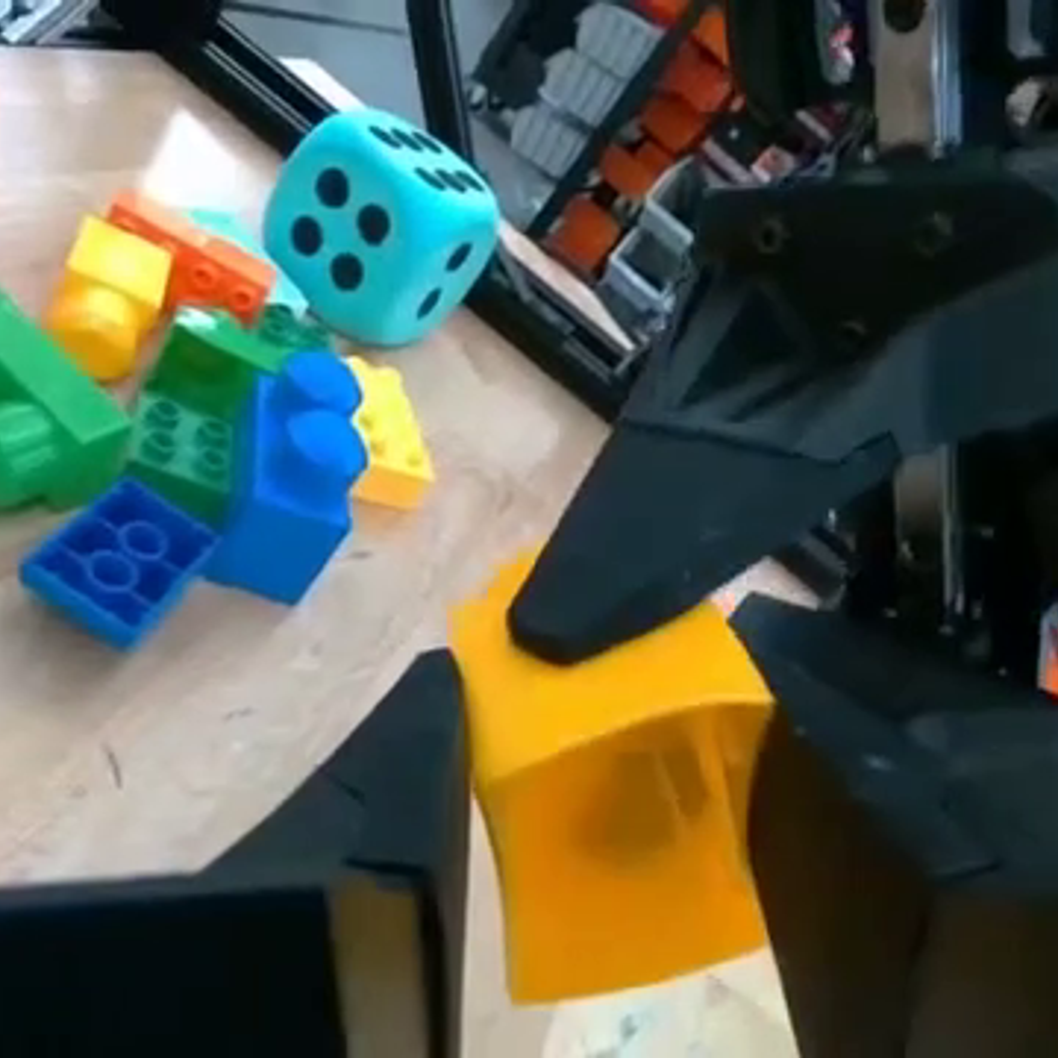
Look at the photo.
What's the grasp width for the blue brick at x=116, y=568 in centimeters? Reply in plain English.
Close to 3.3 centimeters.
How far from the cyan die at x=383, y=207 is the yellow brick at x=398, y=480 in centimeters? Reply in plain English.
Just about 12.7 centimeters.
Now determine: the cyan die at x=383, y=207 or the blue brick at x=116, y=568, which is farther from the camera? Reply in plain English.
The more distant is the cyan die.
